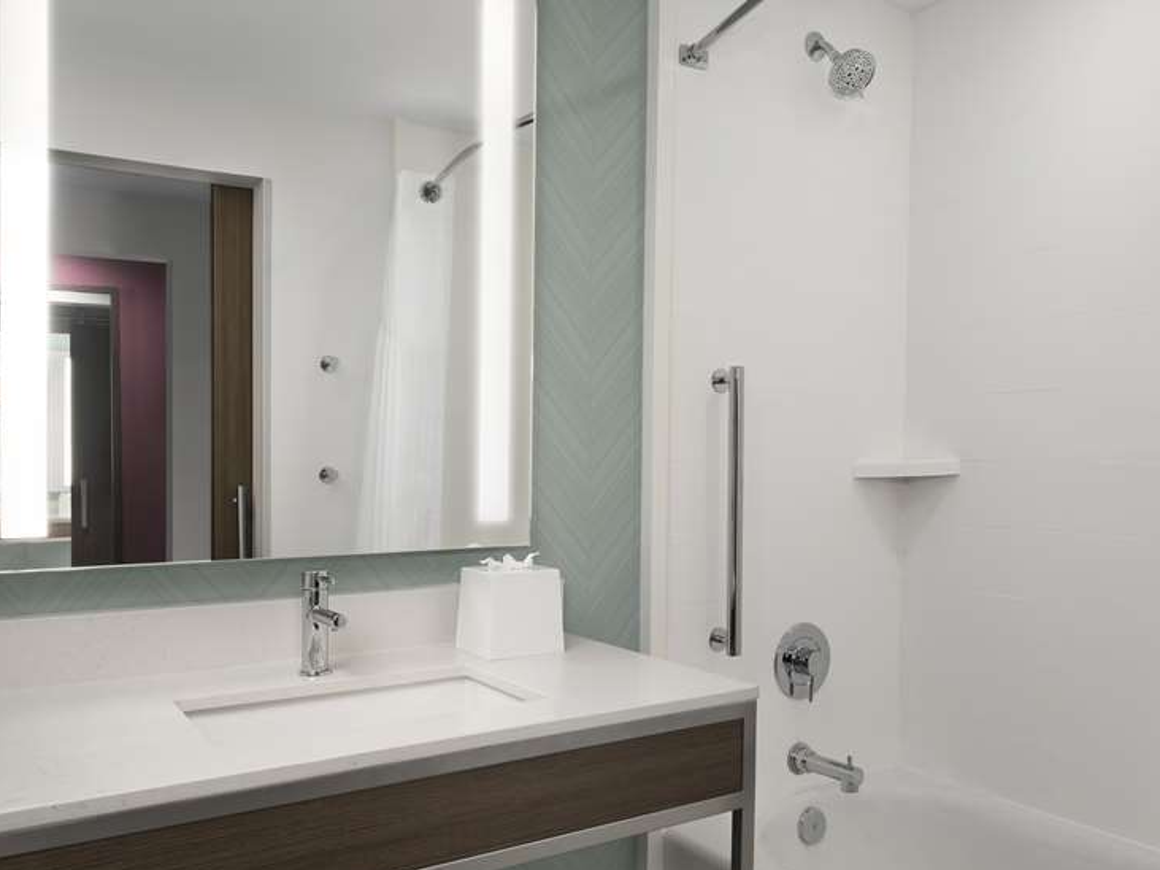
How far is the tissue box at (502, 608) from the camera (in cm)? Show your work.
Opposite edges: (457, 608), (563, 608)
True size ≈ 18.1 cm
Apparent size = 563 - 457 = 106 px
Focal length ≈ 990 px
Depth = focal length * true size / apparent size = 990 * 18.1 / 106 = 169.0 cm
